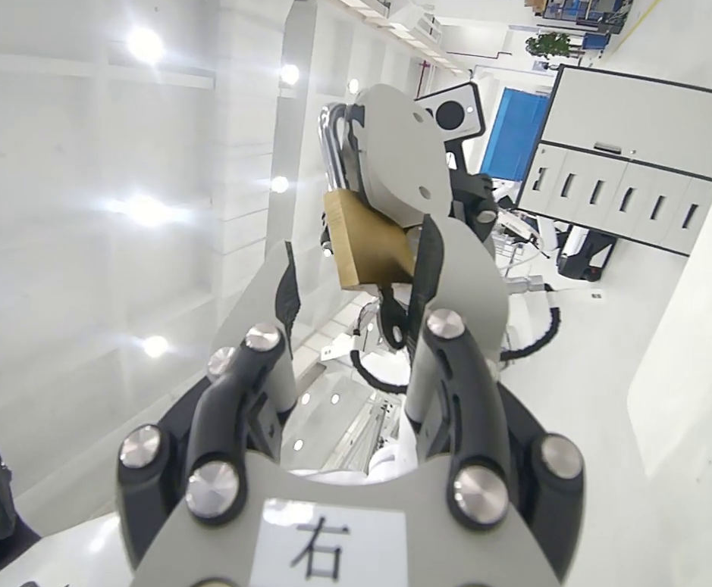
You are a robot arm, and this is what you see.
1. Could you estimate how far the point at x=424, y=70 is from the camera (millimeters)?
5563 mm
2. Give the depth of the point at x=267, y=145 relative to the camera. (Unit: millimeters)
3307 mm
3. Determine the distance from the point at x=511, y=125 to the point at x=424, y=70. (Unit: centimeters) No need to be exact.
503 cm
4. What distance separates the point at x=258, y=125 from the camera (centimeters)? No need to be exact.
311 cm
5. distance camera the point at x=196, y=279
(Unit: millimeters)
3317 mm
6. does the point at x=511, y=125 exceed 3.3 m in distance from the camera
No
